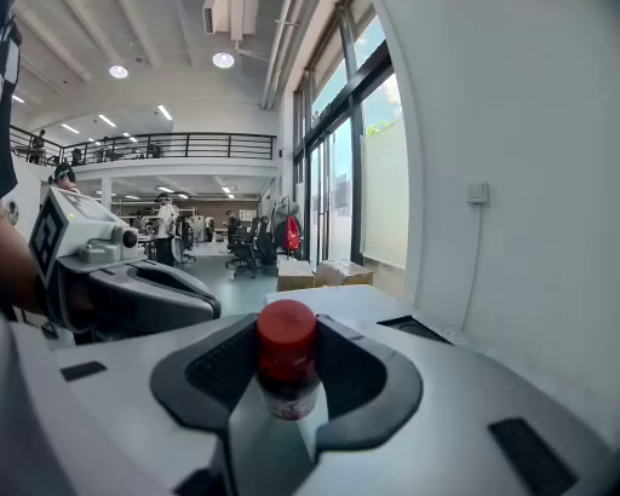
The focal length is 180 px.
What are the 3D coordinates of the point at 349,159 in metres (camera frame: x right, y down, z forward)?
(0.500, -1.080, 2.072)

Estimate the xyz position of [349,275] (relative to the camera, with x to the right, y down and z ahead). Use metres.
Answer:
(0.311, 0.216, 1.436)

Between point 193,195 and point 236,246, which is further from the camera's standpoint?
point 193,195

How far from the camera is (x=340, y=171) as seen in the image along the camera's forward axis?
2287 millimetres

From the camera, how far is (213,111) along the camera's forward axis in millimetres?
4215

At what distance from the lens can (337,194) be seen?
7.876 ft

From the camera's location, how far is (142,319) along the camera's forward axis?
9.4cm

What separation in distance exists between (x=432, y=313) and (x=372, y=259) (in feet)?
3.581

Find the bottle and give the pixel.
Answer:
(287, 359)

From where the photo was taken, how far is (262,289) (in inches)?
113.03

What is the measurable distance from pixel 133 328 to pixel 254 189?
6097 mm

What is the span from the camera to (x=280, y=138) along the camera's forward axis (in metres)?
4.398

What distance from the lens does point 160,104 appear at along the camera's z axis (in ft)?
11.542

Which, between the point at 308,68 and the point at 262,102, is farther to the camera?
the point at 262,102

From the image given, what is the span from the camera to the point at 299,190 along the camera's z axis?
3.960m

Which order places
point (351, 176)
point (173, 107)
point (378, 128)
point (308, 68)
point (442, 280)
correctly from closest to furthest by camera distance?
1. point (442, 280)
2. point (378, 128)
3. point (351, 176)
4. point (308, 68)
5. point (173, 107)

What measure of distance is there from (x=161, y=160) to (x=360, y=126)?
17.611 feet

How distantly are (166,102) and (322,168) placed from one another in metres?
5.661
